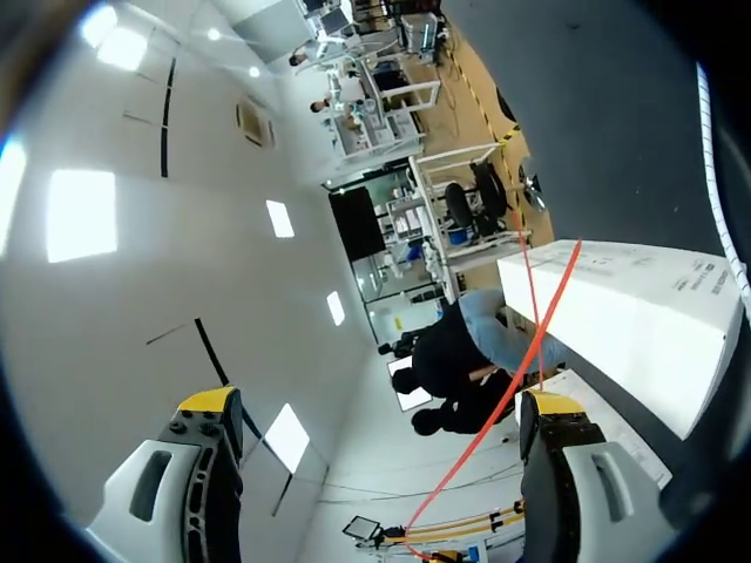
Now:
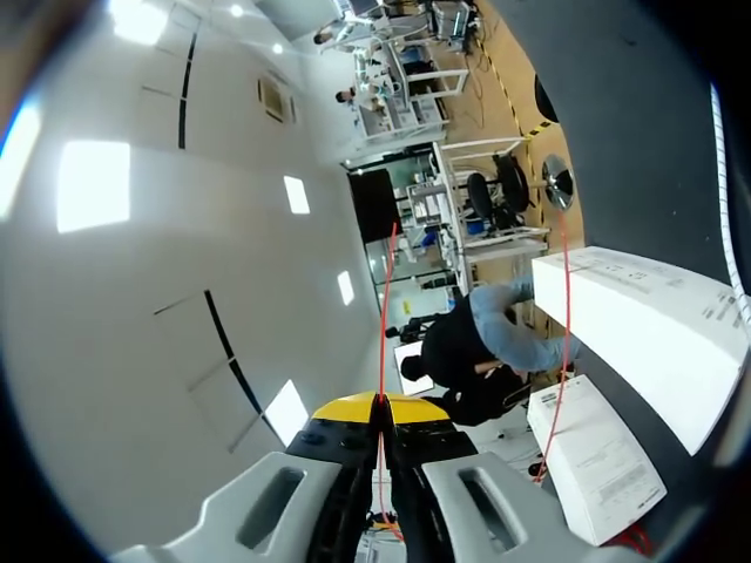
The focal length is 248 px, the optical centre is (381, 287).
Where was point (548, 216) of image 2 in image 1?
[529, 218]
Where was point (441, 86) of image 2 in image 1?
[415, 99]
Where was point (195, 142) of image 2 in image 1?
[177, 170]
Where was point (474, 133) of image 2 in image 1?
[450, 143]
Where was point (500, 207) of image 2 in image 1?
[481, 214]
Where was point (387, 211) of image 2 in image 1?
[370, 229]
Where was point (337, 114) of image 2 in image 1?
[315, 135]
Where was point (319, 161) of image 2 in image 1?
[300, 183]
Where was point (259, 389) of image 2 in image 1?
[257, 415]
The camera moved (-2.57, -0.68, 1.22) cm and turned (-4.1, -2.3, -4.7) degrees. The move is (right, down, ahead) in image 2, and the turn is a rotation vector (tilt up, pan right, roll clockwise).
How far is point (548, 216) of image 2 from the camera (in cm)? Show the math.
Same point in image 1: (529, 218)
Lens distortion: too large to triangulate
Depth by eye ≈ 148.0 cm
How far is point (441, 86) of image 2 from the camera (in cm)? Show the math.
Same point in image 1: (415, 99)
Lens distortion: too large to triangulate
Depth by eye ≈ 277.0 cm
